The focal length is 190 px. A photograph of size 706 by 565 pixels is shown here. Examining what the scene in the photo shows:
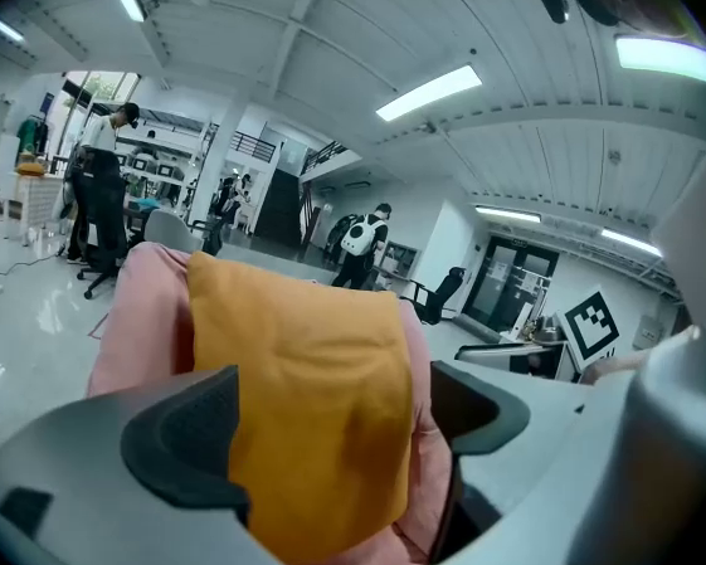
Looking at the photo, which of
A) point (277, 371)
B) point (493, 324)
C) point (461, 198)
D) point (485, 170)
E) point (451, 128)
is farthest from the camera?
point (493, 324)

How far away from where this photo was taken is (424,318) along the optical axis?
251.0 cm

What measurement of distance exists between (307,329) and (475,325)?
593.5cm

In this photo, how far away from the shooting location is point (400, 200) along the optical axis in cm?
413.5

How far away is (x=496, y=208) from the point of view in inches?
112.24

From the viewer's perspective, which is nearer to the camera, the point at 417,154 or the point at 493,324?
the point at 417,154

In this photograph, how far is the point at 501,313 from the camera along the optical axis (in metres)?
4.462

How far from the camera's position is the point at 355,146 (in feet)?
9.848

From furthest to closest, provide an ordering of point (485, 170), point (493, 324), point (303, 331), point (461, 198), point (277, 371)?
point (493, 324) > point (461, 198) > point (485, 170) > point (303, 331) > point (277, 371)

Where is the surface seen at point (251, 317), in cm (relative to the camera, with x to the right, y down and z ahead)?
(-11.4, 4.1, 19.6)

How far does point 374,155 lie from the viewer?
317.6 centimetres

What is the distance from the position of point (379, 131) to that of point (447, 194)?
1.698m

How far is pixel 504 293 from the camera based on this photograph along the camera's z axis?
4.479 metres

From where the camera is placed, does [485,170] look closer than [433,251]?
Yes

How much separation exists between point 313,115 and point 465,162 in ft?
8.446

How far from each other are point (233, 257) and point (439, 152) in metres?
3.799

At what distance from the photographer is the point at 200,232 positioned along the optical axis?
1737 millimetres

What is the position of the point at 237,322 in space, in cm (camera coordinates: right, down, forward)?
(-12.6, 4.5, 18.5)

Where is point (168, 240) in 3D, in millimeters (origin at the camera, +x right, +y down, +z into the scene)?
(-1321, -291, 1000)

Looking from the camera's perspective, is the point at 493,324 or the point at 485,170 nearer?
the point at 485,170

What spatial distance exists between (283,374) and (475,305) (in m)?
6.058

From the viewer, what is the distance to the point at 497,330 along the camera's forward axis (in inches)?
175.79

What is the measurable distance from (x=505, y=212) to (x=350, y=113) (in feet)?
9.945
